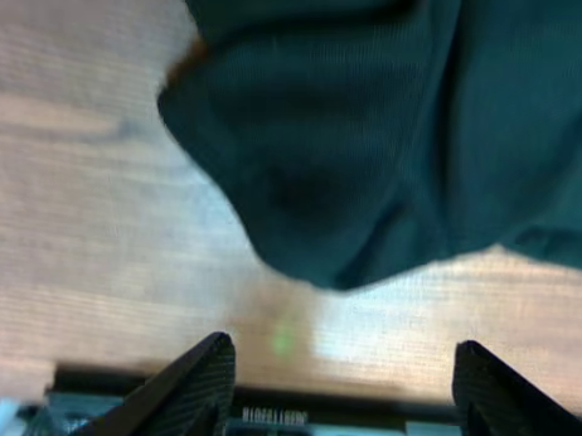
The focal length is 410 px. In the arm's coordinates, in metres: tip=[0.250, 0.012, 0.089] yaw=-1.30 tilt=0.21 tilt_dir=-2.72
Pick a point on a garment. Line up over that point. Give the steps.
Garment: at (420, 121)
Where the gripper would land: (339, 162)
Offset right in the picture ~ 0.031 m
Offset up in the picture ~ 0.014 m
Picture right, in the arm's axes = (cos(yaw), sin(yaw)) = (cos(-1.30), sin(-1.30)) = (0.267, -0.964)
Picture up, in the arm's axes = (-sin(yaw), cos(yaw)) = (0.964, 0.267)
Move = offset right * picture right + offset up * picture up = 0.031 * (0.267, -0.964) + 0.014 * (0.964, 0.267) = (0.022, -0.026) m
New position = tip + move = (0.250, 0.012) + (0.022, -0.026) = (0.272, -0.014) m
Distance to move = sqrt(0.022**2 + (-0.026)**2) = 0.034 m
Already lined up (within 0.02 m)? 0.034 >= 0.02, so no
